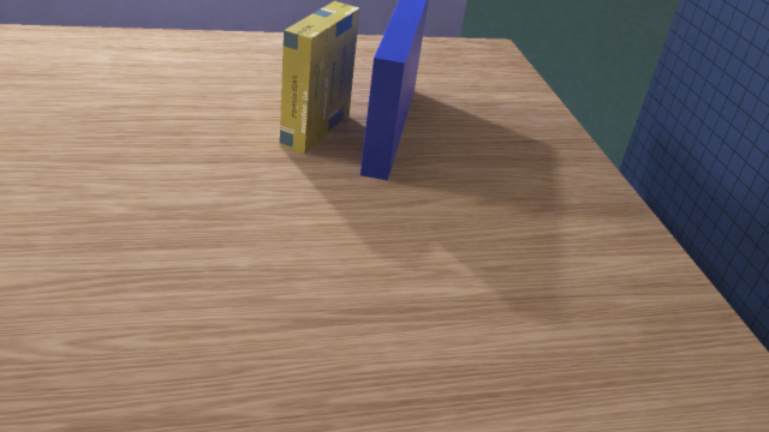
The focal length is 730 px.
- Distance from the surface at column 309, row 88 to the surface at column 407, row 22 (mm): 125 mm
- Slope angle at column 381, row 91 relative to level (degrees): 90 deg
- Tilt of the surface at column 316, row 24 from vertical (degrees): 90 deg
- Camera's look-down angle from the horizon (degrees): 36 deg
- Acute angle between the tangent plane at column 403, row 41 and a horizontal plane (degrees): 1 deg
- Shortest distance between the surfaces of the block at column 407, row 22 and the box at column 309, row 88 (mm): 35 mm
